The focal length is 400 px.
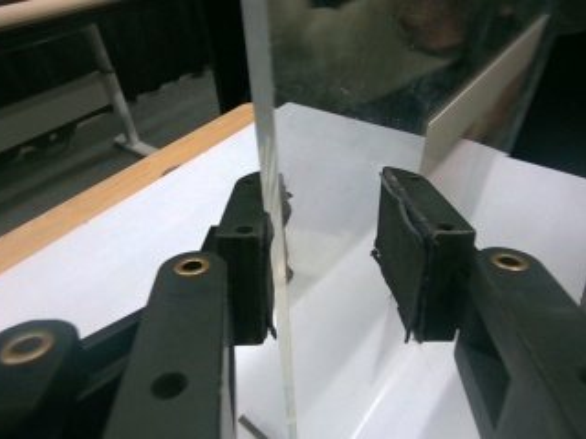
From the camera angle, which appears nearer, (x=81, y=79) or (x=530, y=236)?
(x=530, y=236)

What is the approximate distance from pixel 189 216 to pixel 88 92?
1603 millimetres

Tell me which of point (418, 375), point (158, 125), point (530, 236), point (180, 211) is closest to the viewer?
point (418, 375)

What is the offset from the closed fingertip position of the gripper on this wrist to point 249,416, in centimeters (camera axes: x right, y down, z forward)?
(-4.0, 15.1, 18.9)

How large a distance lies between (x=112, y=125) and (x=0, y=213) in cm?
80.2

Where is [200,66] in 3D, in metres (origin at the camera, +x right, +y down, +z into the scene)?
(-0.632, -1.048, 2.737)

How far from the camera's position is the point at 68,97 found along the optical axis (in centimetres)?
171.3

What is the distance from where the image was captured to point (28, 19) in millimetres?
1084

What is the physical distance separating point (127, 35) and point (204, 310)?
8.468ft

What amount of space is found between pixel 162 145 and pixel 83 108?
378mm

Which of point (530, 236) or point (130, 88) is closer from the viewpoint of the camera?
point (530, 236)

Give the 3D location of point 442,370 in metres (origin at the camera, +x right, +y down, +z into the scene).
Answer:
(0.119, 0.121, 0.313)

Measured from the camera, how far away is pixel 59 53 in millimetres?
1841

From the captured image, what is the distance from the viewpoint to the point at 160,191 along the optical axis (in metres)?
0.535

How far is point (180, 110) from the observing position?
234.6 centimetres

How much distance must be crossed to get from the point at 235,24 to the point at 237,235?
1423 millimetres

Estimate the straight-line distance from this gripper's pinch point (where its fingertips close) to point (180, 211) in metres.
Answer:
0.419

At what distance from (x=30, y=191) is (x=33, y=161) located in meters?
0.285

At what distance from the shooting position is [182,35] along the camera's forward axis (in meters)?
2.536

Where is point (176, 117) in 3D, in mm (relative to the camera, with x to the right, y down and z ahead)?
(-659, -577, 2275)

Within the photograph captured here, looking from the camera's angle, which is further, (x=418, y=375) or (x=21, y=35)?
(x=21, y=35)

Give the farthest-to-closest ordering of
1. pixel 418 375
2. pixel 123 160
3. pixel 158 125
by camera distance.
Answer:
pixel 158 125 > pixel 123 160 > pixel 418 375

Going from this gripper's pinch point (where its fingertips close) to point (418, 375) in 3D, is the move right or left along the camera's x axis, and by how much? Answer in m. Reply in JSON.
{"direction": "right", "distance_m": 0.092}

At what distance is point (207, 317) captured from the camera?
0.065m

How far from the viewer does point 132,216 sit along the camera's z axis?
1.629 feet

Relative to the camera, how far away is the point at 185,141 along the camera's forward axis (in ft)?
2.234

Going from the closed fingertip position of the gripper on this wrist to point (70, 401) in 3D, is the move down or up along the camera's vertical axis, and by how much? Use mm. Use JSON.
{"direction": "down", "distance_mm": 32}
